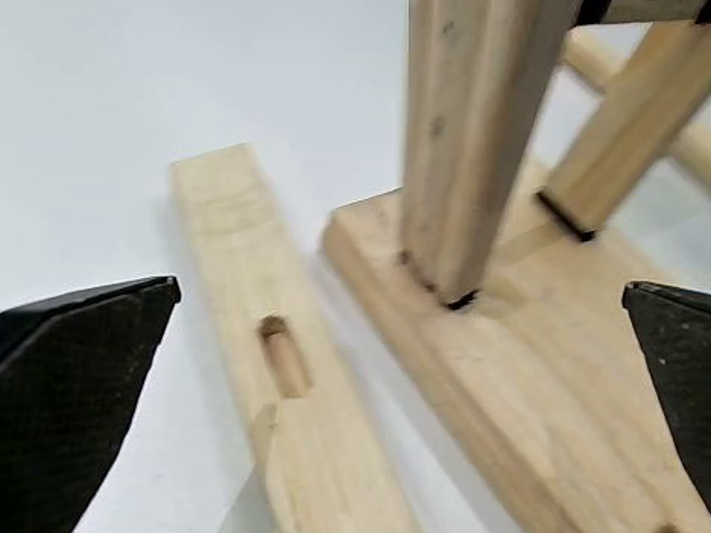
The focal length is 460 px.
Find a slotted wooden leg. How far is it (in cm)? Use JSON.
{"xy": [268, 398], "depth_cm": 14.5}
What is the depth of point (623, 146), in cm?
19.8
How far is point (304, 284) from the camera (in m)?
0.173
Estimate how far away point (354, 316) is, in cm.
19.6
